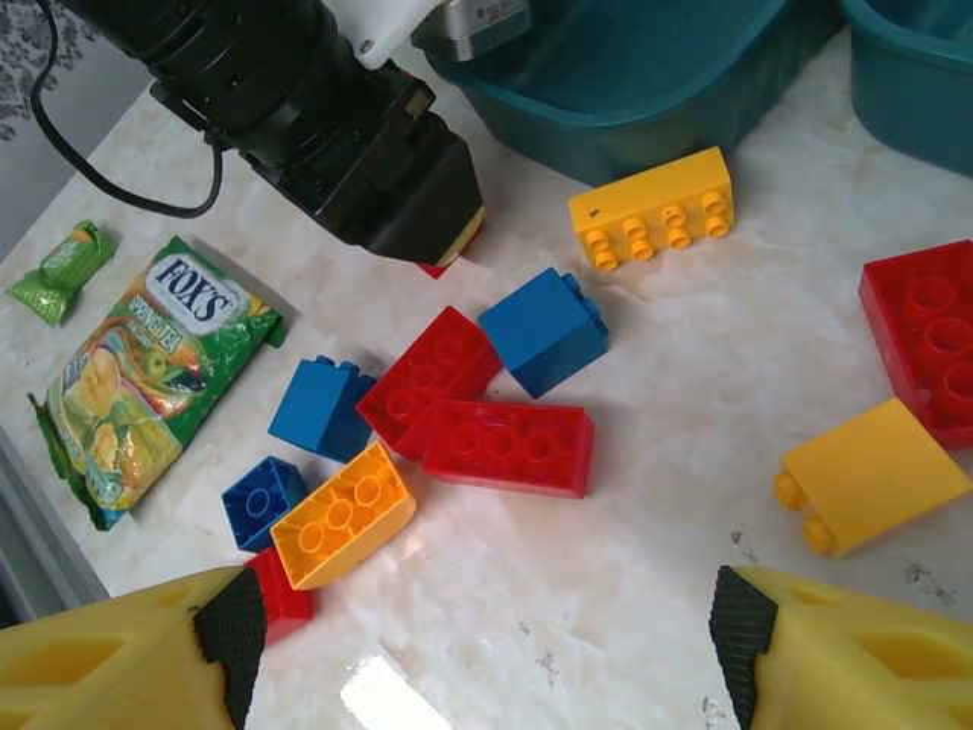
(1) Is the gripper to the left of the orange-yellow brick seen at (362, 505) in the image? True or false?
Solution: false
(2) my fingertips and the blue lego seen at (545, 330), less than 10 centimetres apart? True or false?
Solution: false
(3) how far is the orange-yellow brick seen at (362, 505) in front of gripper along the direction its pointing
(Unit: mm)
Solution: about 132 millimetres
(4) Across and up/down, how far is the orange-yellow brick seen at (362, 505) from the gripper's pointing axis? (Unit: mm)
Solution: left 52 millimetres, down 87 millimetres
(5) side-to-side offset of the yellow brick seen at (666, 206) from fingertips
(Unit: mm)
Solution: right 72 millimetres
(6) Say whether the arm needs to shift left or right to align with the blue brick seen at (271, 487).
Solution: left
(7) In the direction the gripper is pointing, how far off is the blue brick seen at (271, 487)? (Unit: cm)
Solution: about 16.1 centimetres
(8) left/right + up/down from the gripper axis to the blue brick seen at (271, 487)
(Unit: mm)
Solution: left 102 millimetres, down 99 millimetres
